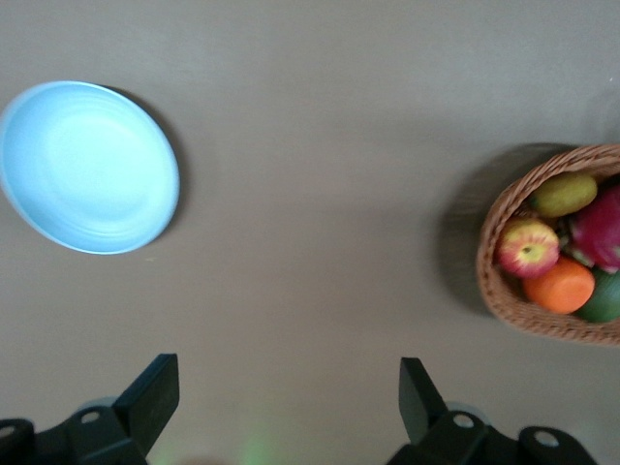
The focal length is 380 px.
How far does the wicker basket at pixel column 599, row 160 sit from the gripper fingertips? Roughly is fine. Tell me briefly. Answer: About 0.42 m straight-line.
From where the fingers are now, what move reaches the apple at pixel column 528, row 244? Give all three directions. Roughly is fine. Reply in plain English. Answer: 0.26 m to the right, 0.03 m up and 0.27 m forward in the gripper frame.
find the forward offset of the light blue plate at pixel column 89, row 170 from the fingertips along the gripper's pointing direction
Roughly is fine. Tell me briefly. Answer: Looks like 0.29 m.
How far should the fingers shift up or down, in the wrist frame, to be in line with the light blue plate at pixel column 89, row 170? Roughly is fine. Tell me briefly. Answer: 0.12 m up relative to the gripper axis.
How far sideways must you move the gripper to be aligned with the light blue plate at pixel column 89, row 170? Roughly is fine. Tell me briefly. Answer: That's 0.26 m to the left.
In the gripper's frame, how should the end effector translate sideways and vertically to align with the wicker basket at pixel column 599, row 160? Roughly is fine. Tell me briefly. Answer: You'd move 0.32 m to the right and 0.12 m up.
